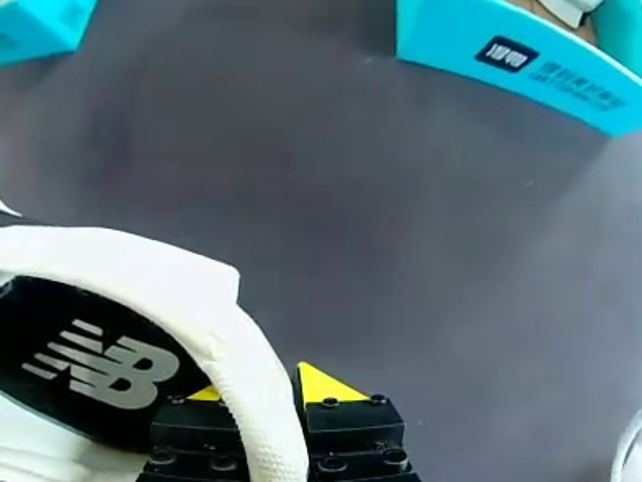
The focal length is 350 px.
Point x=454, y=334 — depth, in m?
0.35 m
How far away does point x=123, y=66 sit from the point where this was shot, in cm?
33 cm
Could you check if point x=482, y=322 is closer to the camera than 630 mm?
yes
